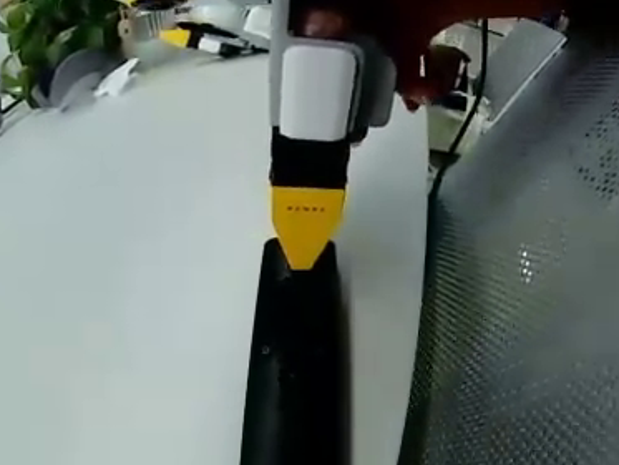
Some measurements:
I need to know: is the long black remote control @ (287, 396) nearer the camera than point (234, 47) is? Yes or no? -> yes
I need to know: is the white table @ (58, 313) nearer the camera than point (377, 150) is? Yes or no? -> yes
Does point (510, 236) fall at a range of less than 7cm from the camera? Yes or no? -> no
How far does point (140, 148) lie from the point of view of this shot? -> 295mm
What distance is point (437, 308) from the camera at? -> 172mm
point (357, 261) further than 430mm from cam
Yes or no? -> no
